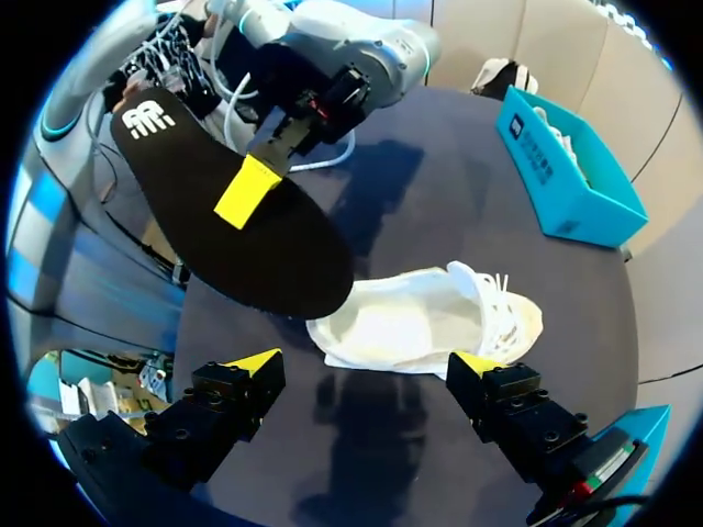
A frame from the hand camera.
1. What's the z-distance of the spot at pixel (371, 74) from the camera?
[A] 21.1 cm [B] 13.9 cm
[B]
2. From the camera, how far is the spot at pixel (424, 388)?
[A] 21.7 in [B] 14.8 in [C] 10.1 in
[C]
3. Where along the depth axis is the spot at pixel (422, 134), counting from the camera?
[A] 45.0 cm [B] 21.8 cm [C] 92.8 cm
[A]
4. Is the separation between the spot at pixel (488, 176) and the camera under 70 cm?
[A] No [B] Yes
[B]
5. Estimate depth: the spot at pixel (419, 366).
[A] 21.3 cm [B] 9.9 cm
[A]
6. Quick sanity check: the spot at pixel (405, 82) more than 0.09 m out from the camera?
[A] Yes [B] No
[A]
